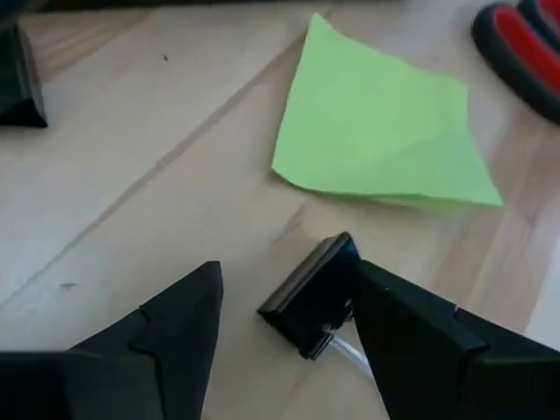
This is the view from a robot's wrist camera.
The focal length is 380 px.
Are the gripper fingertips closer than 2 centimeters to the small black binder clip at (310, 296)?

yep

